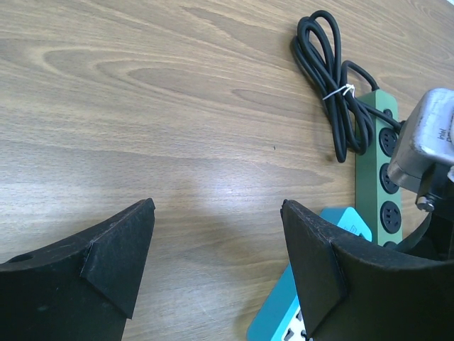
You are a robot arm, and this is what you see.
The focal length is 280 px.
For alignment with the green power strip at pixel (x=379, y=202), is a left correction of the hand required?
no

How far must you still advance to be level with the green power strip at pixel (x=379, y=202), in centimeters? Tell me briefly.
About 8.5 cm.

